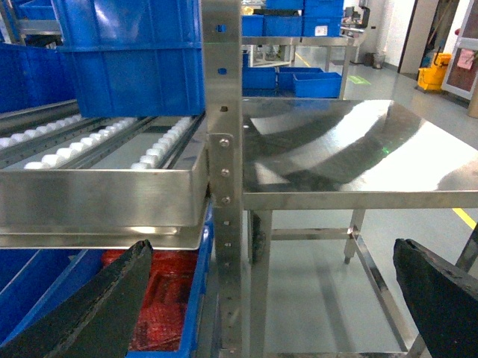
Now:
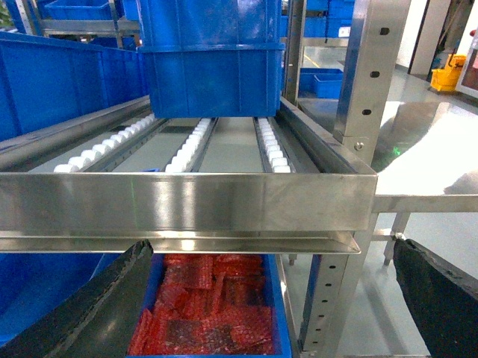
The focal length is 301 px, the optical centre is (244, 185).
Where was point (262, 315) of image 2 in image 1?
[182, 312]
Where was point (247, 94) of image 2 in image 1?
[169, 93]
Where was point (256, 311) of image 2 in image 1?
[177, 308]
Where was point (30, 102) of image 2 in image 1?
out of view
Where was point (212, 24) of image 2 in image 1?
[127, 23]
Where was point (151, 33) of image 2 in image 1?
[69, 32]
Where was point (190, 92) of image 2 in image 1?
[113, 91]
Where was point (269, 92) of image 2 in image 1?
[189, 91]
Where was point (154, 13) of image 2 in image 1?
[69, 13]
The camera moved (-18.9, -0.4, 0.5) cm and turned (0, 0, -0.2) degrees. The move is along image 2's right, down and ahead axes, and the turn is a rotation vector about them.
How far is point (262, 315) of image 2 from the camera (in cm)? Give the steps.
Match in image 1: (182, 312)
Lens distortion: small
With the camera's turn undone = (182, 312) rotated by (0, 0, 0.2) degrees = (182, 312)
Shift in x = 182 - 262 = -80 px
Pixels from centre = 182 - 244 = -62 px
Depth = (focal length * move right - pixels from centre * move ahead) / shift = (301 * (-18.9) - (-62) * 0.5) / (-80) = (-5688.9 - (-31)) / (-80) = -5657.9 / (-80) = 70.7 cm
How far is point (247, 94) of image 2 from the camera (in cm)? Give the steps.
Match in image 1: (169, 93)
Lens distortion: small
With the camera's turn undone = (169, 93) rotated by (0, 0, 0.2) degrees = (169, 93)
Shift in x = 169 - 247 = -78 px
Pixels from centre = 169 - 244 = -75 px
Depth = (focal length * move right - pixels from centre * move ahead) / shift = (301 * (-18.9) - (-75) * 0.5) / (-78) = (-5688.9 - (-37.5)) / (-78) = -5651.4 / (-78) = 72.5 cm
